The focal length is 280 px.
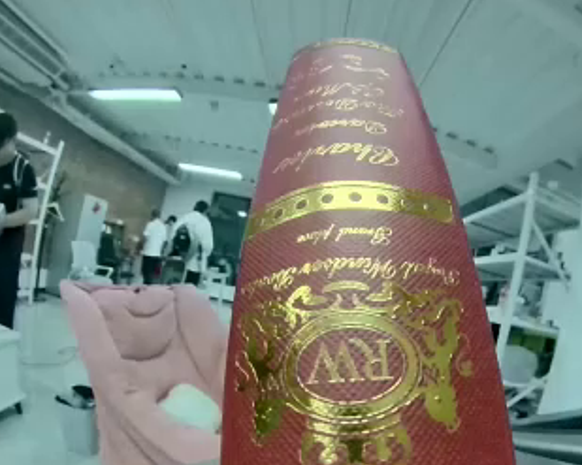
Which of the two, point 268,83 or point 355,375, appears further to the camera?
point 268,83

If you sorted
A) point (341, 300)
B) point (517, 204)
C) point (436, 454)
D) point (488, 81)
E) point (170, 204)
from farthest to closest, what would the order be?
point (170, 204) → point (488, 81) → point (517, 204) → point (341, 300) → point (436, 454)

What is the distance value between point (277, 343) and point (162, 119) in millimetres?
4862

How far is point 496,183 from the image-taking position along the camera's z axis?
309.3 centimetres

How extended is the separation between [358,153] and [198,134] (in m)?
4.925

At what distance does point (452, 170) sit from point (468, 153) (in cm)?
44.8

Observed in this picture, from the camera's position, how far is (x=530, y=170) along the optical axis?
8.769ft

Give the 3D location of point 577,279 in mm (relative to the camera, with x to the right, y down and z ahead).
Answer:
(1717, 184, 1176)

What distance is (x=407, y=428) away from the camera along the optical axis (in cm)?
4.8

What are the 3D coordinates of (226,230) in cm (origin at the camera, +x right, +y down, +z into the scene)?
(-117.4, -4.9, 544.3)

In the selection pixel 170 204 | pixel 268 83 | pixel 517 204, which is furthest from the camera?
pixel 170 204

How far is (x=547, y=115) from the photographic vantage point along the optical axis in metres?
1.892

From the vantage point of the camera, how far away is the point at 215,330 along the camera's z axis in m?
1.076

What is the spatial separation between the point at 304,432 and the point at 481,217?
2.540 metres

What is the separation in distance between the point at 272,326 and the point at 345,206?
4.1cm

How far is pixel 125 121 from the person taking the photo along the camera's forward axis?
439.2cm

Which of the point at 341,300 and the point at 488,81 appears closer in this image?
the point at 341,300

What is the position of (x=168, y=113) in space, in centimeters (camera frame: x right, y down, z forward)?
(-171.5, -167.1, 404.3)

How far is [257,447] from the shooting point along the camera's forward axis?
5.7 cm

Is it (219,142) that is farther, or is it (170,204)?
(170,204)

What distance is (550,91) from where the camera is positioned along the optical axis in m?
1.658

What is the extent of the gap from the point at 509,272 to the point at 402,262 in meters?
2.375

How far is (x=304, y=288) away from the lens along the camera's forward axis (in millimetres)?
73
